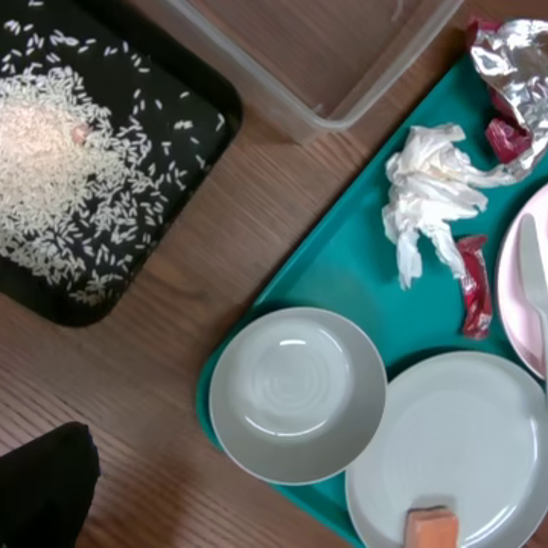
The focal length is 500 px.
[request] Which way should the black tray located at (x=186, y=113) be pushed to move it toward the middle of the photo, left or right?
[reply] right
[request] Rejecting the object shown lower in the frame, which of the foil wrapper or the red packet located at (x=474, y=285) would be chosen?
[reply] the foil wrapper
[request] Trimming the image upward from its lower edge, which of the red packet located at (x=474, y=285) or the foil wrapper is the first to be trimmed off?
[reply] the red packet
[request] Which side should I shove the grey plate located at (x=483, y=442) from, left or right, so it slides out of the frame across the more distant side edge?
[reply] right
